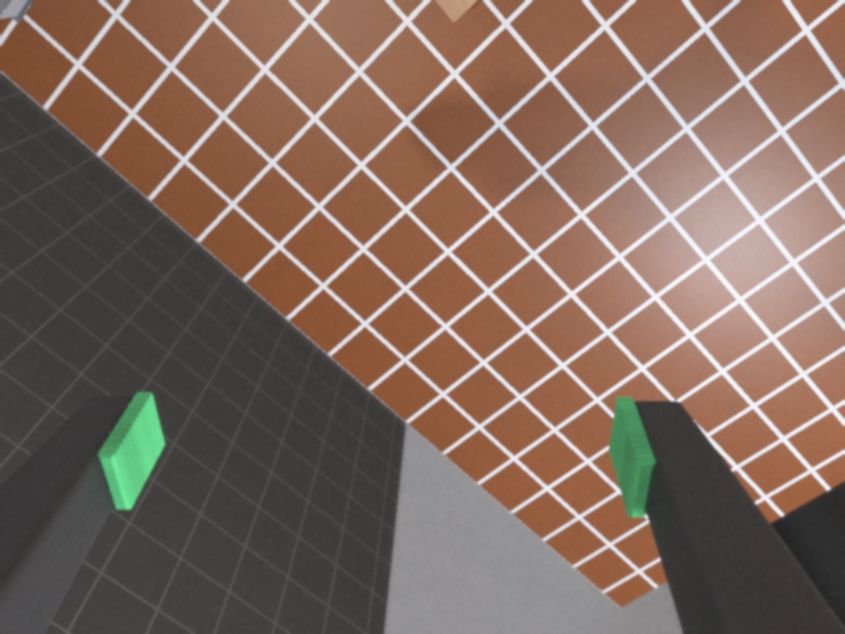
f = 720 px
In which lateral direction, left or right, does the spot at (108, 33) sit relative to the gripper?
Going by the photo, left.
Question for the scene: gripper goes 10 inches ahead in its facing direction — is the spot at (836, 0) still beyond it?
No.
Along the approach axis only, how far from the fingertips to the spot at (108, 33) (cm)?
Close to 19.4 centimeters.
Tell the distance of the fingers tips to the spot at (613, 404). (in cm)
The fingertips are 24.5 centimeters from the spot at (613, 404).
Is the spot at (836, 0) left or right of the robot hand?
right
